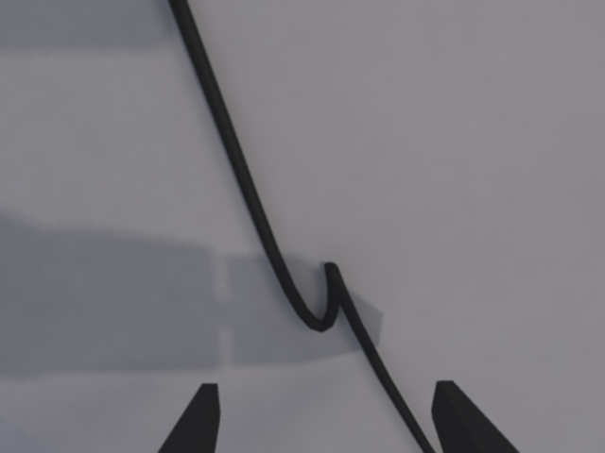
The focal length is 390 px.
Operator: In the approach direction, what's the distance between the fingertips and point column 263, row 289? (in mm)
Robot: 26 mm or so.
Operator: aligned with point column 474, row 209 within 27 mm?
Robot: No.
Operator: Measure the sideways offset of point column 487, row 69 from the jaws. (in mm)
Robot: My estimate is 40 mm right.
